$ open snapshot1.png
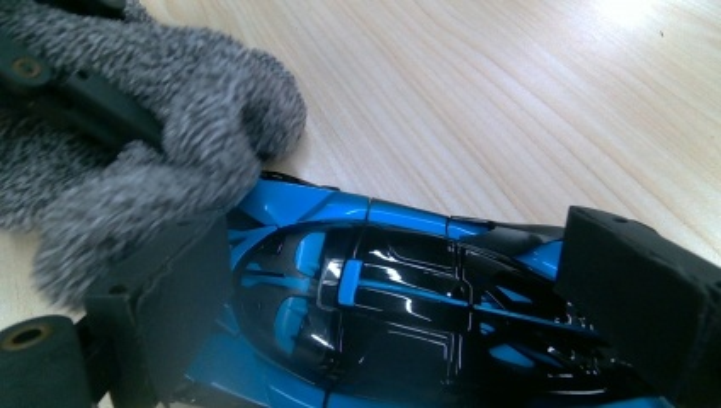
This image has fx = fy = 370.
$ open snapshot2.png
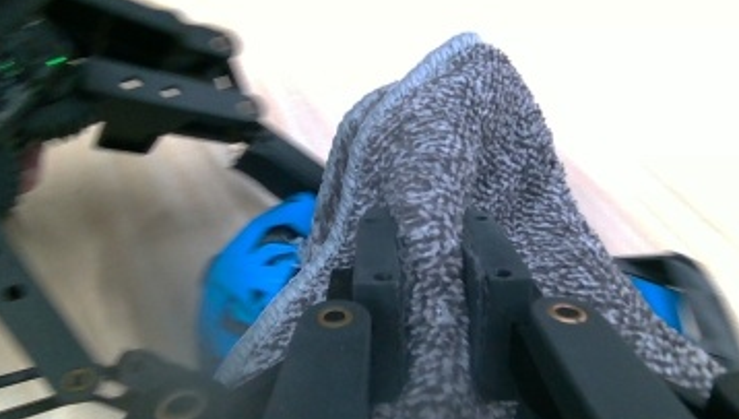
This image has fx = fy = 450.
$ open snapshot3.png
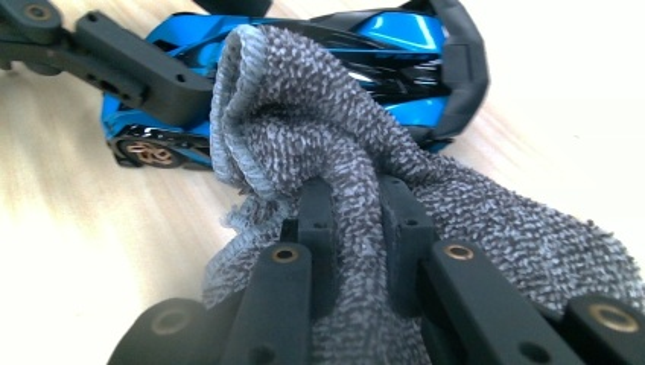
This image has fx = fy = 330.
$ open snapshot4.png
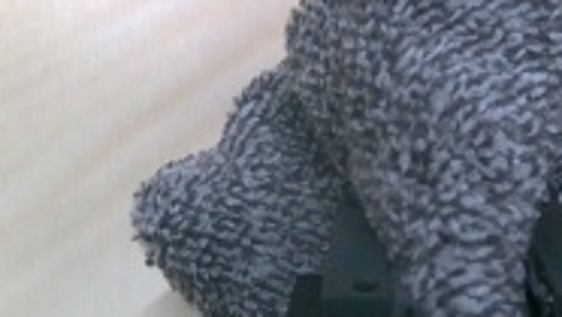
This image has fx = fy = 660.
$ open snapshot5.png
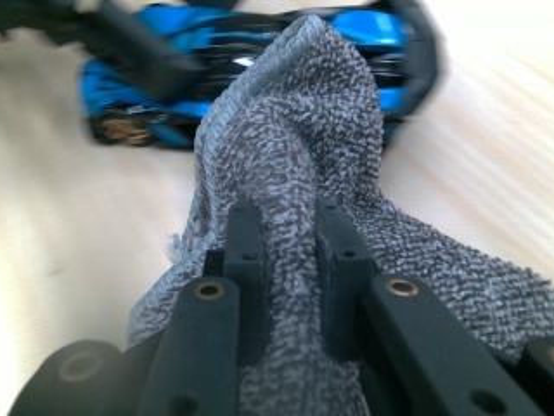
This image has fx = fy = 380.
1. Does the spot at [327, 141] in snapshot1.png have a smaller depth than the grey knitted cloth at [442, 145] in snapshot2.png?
No.
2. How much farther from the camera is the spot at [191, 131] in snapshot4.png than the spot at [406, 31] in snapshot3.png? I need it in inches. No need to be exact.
2 inches.
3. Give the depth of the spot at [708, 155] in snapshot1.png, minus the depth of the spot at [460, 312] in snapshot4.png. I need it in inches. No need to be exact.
4 inches.
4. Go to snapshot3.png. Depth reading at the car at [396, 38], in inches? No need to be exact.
5 inches.
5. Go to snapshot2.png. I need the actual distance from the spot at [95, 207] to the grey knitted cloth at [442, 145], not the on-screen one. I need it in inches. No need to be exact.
6 inches.
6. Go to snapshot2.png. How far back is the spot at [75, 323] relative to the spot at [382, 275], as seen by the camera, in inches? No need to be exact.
3 inches.
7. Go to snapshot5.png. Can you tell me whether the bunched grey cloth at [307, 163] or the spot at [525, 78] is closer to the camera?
The bunched grey cloth at [307, 163].
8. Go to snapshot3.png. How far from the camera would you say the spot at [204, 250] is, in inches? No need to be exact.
5 inches.
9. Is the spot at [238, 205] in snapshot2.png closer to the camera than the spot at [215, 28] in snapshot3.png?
No.
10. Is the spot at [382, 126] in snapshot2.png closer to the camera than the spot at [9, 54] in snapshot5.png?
Yes.
